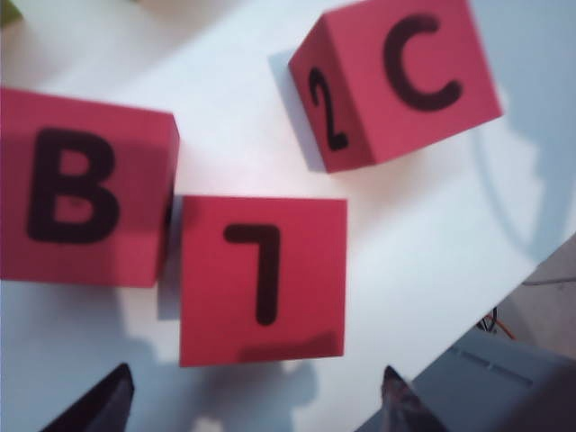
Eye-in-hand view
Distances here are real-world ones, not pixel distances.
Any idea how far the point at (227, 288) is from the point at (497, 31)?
17.7 cm
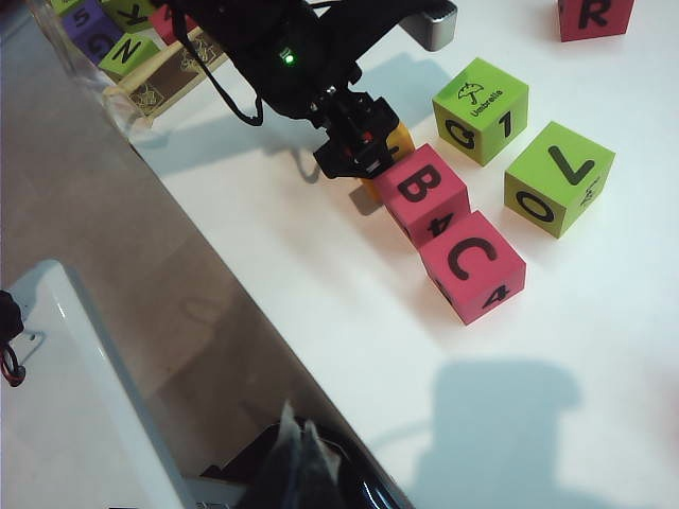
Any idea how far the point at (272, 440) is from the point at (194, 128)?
71.0 cm
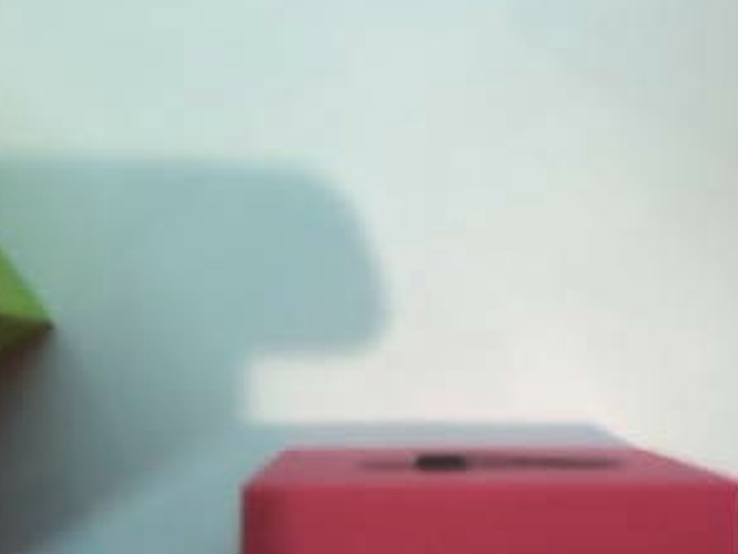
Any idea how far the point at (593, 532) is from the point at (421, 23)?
8.4 cm
